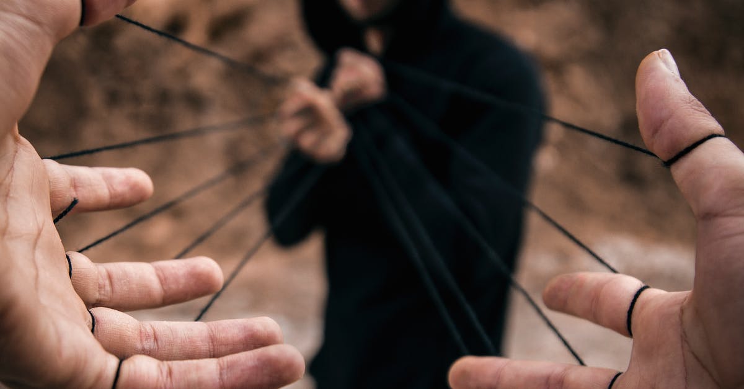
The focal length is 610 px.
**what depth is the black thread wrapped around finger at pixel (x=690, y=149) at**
About 20.5 cm.

